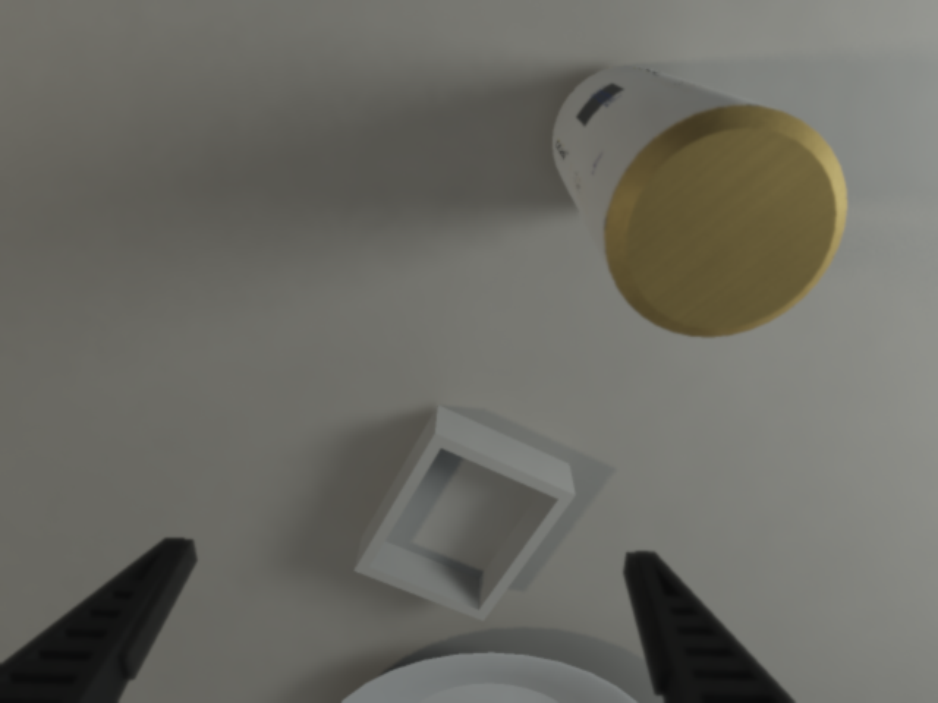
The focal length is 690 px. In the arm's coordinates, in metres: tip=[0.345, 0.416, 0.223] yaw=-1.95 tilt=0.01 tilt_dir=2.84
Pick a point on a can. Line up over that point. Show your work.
Can: pixel (699, 198)
Spot straight below the gripper: (450, 242)
Error right in the image ≈ 0.058 m
Error up in the image ≈ 0.052 m
Image right, in the arm's axes = (cos(yaw), sin(yaw)) = (cos(-1.95), sin(-1.95)) = (-0.370, -0.929)
Image up, in the arm's axes = (-sin(yaw), cos(yaw)) = (0.929, -0.370)
Move = error right × image right + error up × image up = 0.058 × (-0.370, -0.929) + 0.052 × (0.929, -0.370) = (0.027, -0.073) m
Target = tip + move = (0.345, 0.416) + (0.027, -0.073) = (0.372, 0.343) m
Length of the move = √(0.027² + (-0.073)²) = 0.078 m
Lined up before moving (within 0.02 m)? 0.078 ≥ 0.02, so no
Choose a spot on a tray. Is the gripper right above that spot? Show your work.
Tray: pixel (463, 514)
Spot straight below the gripper: (450, 242)
Error right in the image ≈ 0.008 m
Error up in the image ≈ -0.142 m
Image right, in the arm's axes = (cos(yaw), sin(yaw)) = (cos(-1.95), sin(-1.95)) = (-0.370, -0.929)
Image up, in the arm's axes = (-sin(yaw), cos(yaw)) = (0.929, -0.370)
Move = error right × image right + error up × image up = 0.008 × (-0.370, -0.929) + (-0.142) × (0.929, -0.370) = (-0.135, 0.045) m
Target = tip + move = (0.345, 0.416) + (-0.135, 0.045) = (0.210, 0.461) m
Length of the move = √((-0.135)² + 0.045²) = 0.142 m
Lined up (within 0.02 m)? 0.142 ≥ 0.02, so no
